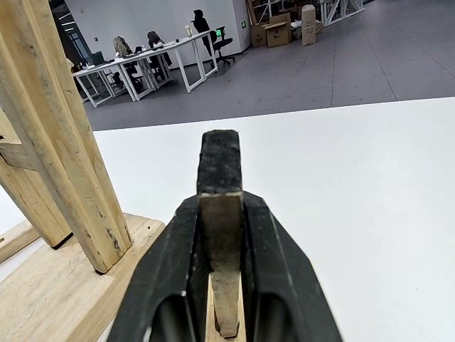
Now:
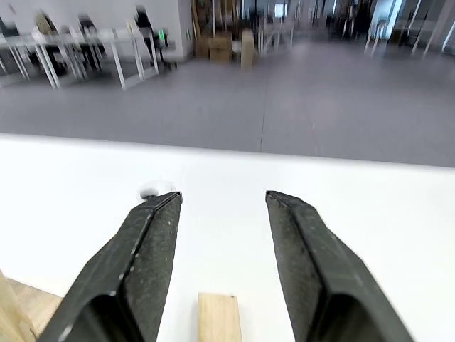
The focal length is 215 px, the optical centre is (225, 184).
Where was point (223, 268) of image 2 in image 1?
[280, 196]
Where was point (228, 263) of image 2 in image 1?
[285, 192]
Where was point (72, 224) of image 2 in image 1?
[150, 174]
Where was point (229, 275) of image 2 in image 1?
[286, 200]
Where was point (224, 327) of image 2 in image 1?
hidden
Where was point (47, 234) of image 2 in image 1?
[133, 182]
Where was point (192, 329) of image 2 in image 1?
hidden
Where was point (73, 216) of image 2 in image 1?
[151, 169]
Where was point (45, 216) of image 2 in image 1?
[131, 171]
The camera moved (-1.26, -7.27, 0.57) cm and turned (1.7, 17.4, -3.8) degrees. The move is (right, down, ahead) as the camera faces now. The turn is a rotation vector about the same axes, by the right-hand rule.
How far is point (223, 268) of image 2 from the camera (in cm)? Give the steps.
Match in image 1: (280, 196)
Lens distortion: small
With the camera's turn undone = (280, 196) rotated by (-1.7, -17.4, 3.8) degrees = (213, 203)
Parallax in y = 203 − 268 = -65 px
Pixels from centre = 203 − 184 = 19 px
Depth = (focal length × move down − pixels from centre × move ahead) ÷ parallax = (215 × (-7.27) − 19 × 0.57) ÷ (-65) = (-1563.05 − 10.83) ÷ (-65) = -1573.88 ÷ (-65) = 24.2 cm
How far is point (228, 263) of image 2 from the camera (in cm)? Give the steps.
Match in image 1: (285, 192)
Lens distortion: small
With the camera's turn undone = (285, 192) rotated by (-1.7, -17.4, 3.8) degrees = (217, 200)
Parallax in y = 200 − 263 = -63 px
Pixels from centre = 200 − 184 = 16 px
Depth = (focal length × move down − pixels from centre × move ahead) ÷ parallax = (215 × (-7.27) − 16 × 0.57) ÷ (-63) = (-1563.05 − 9.12) ÷ (-63) = -1572.17 ÷ (-63) = 25.0 cm
